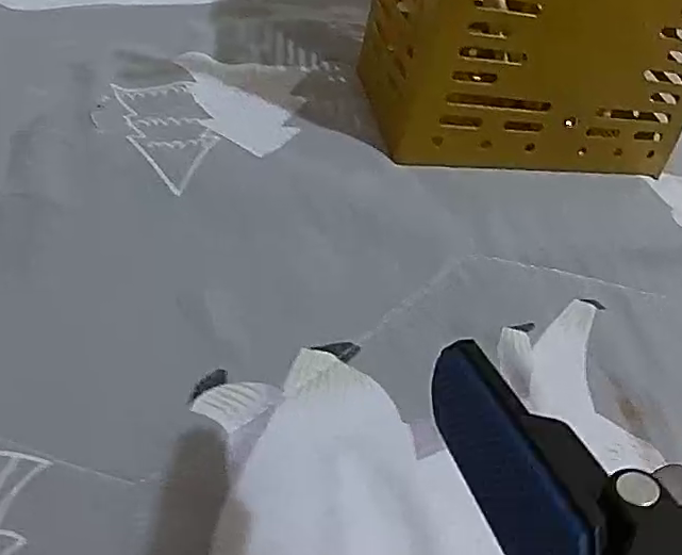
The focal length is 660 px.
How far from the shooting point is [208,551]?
152 millimetres

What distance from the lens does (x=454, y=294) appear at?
22.5cm

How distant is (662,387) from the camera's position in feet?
0.710

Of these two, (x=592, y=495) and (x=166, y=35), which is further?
(x=166, y=35)

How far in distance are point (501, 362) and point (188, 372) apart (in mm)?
98

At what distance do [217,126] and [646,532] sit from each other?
22.1 centimetres

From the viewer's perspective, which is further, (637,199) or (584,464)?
(637,199)

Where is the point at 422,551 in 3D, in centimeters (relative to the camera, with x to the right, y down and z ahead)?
(2.5, 7.2, 16.4)

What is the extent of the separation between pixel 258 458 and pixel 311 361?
0.118ft

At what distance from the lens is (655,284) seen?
9.78 inches

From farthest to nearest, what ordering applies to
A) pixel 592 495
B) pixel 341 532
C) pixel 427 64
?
pixel 427 64, pixel 341 532, pixel 592 495

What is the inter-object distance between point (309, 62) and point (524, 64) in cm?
10.7

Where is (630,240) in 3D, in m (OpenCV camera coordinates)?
(0.125, -0.011, 0.263)

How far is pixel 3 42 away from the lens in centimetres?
25.9

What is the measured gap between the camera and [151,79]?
0.263m

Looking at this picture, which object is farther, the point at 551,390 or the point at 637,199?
the point at 637,199

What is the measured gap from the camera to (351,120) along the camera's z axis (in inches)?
10.83

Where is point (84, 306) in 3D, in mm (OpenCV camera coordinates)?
(-76, 10, 187)

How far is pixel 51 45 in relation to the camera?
0.266 metres

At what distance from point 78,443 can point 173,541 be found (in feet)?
0.121

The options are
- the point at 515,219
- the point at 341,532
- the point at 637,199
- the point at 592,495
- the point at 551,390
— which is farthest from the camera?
the point at 637,199

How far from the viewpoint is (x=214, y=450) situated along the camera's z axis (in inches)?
6.69

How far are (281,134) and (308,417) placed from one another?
12.2 cm
